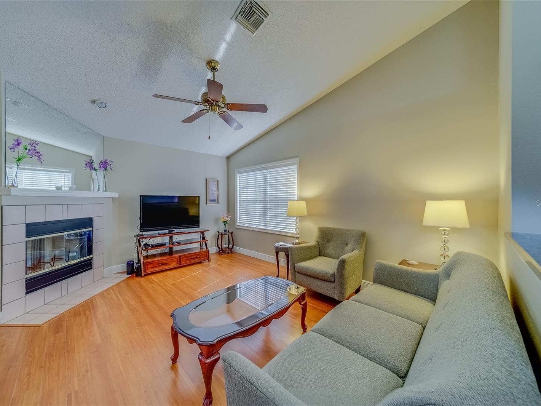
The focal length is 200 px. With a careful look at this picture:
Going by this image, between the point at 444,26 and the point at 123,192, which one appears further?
the point at 123,192

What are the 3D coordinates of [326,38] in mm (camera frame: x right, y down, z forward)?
(612, -1800, 2244)

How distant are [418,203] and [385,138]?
940mm

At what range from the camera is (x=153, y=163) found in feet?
13.0

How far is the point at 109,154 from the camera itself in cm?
344

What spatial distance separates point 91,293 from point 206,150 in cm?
325

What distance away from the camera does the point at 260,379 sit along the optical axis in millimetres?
758

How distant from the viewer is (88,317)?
221cm

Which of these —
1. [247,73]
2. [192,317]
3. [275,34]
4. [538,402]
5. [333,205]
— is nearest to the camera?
[538,402]

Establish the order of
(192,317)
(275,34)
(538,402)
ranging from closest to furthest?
1. (538,402)
2. (192,317)
3. (275,34)

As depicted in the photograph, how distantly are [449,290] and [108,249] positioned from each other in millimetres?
4473

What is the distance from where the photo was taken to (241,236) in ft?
16.0

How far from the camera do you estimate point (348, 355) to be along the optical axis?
1.14 m

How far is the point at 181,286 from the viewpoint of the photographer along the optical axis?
304 centimetres

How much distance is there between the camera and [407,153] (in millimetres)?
2564

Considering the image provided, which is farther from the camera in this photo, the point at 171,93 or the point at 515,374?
the point at 171,93

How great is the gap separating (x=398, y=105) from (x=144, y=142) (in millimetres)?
4200

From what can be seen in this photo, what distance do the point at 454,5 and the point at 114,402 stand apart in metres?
4.53

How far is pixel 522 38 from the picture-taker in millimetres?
1290

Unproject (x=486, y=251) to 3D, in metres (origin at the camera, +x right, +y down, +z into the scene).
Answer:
(2.22, 0.51, 2.15)

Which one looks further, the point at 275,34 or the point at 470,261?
the point at 275,34

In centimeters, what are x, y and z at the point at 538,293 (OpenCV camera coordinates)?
(98, 33, 77)

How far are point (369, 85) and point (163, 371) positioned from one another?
3.89m
